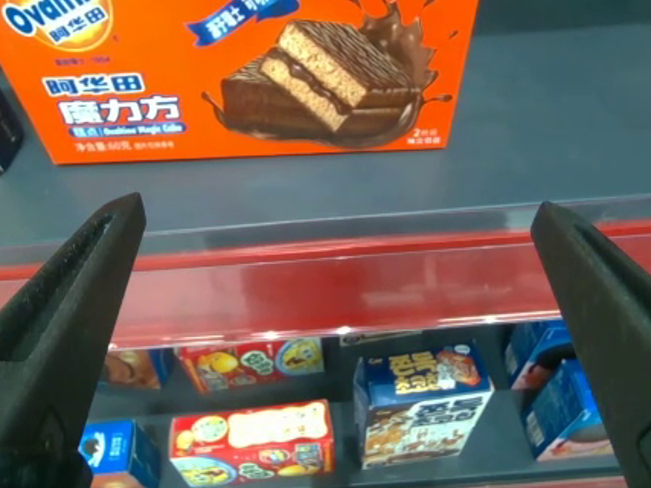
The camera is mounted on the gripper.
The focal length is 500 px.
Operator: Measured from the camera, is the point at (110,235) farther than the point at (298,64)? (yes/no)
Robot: No
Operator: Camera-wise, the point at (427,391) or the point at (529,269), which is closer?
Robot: The point at (529,269)
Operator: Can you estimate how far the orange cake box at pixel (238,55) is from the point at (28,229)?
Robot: 10.4 centimeters
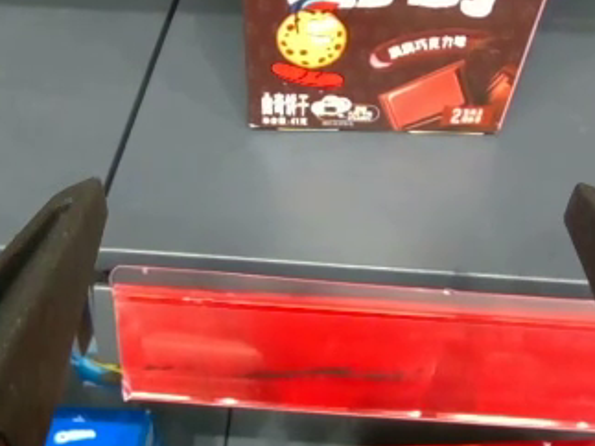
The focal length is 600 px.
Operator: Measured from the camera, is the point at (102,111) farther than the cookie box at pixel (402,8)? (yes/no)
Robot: Yes
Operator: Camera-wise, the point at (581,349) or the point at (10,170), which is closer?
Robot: The point at (581,349)
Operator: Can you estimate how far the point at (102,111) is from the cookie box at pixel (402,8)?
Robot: 11.6 centimeters
